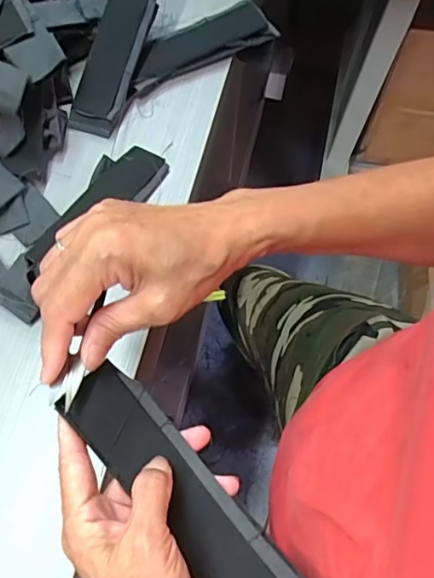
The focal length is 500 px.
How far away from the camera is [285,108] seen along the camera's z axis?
1.285m

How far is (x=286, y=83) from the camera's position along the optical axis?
4.017 feet

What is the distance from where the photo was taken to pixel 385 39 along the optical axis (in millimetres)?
854

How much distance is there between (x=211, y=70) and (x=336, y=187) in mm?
284

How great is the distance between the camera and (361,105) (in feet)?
3.477

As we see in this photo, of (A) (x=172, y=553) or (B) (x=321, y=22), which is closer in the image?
(A) (x=172, y=553)

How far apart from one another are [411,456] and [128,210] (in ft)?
0.635

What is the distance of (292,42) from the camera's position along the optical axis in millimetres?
1067

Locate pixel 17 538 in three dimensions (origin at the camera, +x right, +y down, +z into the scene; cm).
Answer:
(-15.3, 19.2, 36.9)

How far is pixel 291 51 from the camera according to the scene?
3.606 ft

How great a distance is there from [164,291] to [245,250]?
0.180 ft

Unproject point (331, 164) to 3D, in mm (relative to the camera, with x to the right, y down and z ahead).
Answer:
(266, -290, 1214)

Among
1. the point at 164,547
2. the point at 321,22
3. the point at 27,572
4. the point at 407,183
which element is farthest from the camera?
the point at 321,22

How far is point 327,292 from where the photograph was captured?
24.31 inches

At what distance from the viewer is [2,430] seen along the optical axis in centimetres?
38.9

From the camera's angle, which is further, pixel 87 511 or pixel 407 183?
pixel 407 183

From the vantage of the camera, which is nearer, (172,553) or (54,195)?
(172,553)

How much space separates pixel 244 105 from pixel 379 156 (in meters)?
0.335

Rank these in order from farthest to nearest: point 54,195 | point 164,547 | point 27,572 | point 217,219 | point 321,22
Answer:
point 321,22 > point 54,195 > point 27,572 > point 217,219 > point 164,547

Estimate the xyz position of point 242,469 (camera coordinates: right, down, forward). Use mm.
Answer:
(54, 390, 1074)

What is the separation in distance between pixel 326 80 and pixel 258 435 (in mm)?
835

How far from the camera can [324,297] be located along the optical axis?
0.611 m

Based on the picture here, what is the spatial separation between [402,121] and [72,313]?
1.061m
